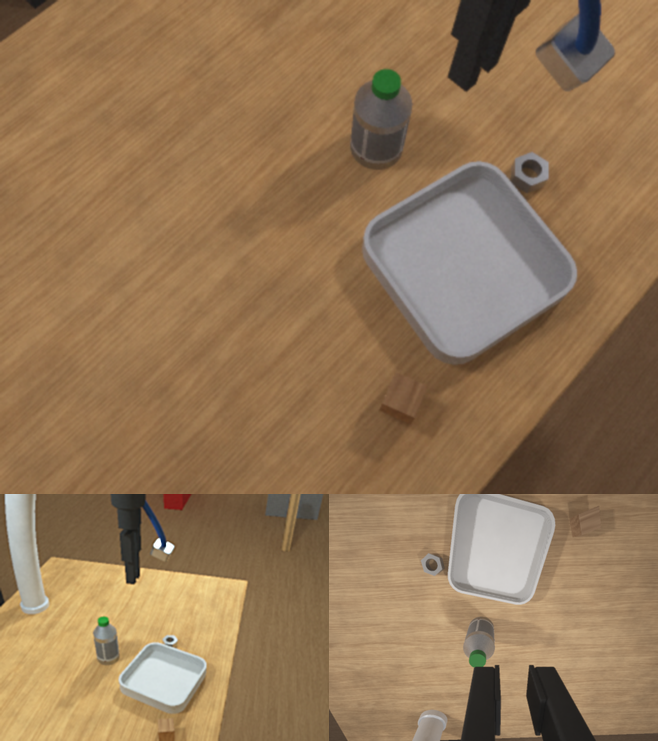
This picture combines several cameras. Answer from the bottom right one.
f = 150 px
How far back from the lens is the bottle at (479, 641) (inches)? 11.2 in from the camera.
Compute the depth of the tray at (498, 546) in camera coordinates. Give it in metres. Roughly 0.323 m.
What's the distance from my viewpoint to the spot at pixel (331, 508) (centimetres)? The spot at pixel (331, 508) sits about 29.6 cm away.
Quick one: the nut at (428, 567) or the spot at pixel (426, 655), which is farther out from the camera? The spot at pixel (426, 655) lies farther out.
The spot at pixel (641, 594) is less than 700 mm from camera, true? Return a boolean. true
